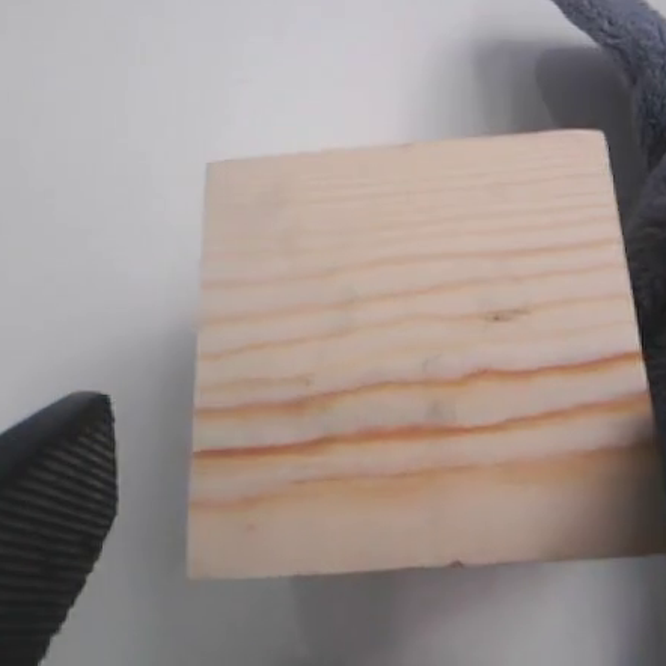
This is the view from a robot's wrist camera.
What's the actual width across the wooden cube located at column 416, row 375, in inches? Something like 3.1 in.
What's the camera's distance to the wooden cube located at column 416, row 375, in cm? That's 13.2 cm.
